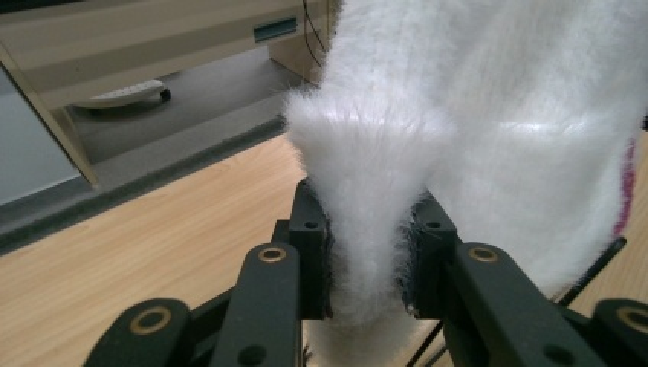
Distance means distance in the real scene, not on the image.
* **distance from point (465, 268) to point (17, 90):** 52.5 inches
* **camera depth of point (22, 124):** 40.2 inches
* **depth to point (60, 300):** 11.7 inches
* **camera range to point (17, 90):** 38.3 inches
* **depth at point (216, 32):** 49.8 inches
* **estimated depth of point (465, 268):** 2.6 inches
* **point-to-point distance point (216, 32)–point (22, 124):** 27.5 inches
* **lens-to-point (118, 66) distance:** 44.2 inches
